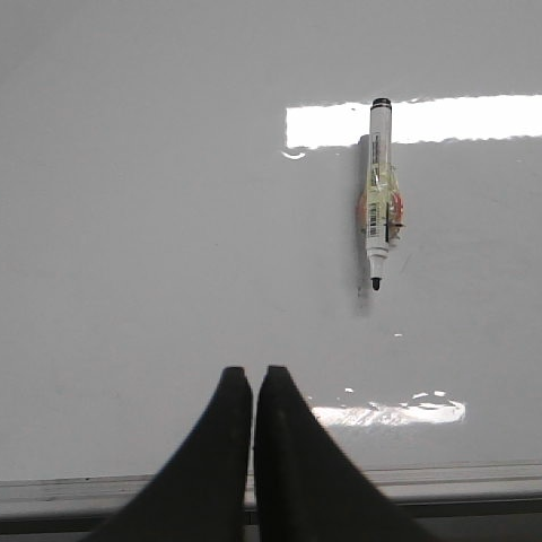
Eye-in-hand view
1. To shove the whiteboard @ (x=97, y=203) toward the middle of the image, which side of it do you press on, right or left?
left
2. Scanning the photo from its left edge to its right, does the centre come after or before the marker @ (x=378, y=192)?
before
3. If the image were cropped to keep only x < width / 2, would the marker @ (x=378, y=192) be cut out?
yes
